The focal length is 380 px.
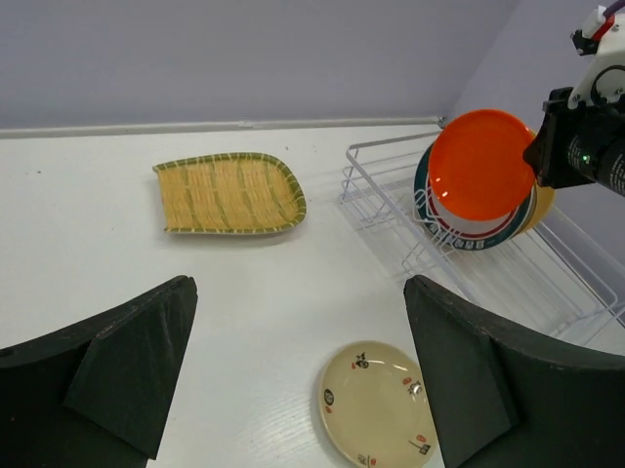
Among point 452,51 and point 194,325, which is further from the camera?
point 452,51

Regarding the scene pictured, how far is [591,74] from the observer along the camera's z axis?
1.100 feet

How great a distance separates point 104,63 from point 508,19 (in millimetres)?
798

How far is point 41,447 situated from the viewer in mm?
68

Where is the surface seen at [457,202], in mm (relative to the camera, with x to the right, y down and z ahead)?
(213, -56, 571)

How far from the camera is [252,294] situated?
0.50 metres

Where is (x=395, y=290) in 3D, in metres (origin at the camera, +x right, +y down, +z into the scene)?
(0.119, 0.075, 0.572)

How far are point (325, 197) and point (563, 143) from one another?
0.37 metres

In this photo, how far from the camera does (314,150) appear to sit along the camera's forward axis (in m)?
0.73

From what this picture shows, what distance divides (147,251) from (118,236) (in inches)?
1.71

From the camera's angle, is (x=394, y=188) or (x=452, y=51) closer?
(x=394, y=188)

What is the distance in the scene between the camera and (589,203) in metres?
0.74

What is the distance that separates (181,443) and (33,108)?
0.53m

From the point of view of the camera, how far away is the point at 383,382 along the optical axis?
47.0 centimetres

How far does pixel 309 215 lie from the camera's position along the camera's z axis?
618mm

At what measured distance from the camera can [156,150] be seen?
0.61 m

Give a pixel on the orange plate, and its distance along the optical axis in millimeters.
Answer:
(481,165), 537 millimeters

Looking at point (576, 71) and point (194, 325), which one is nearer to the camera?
point (194, 325)
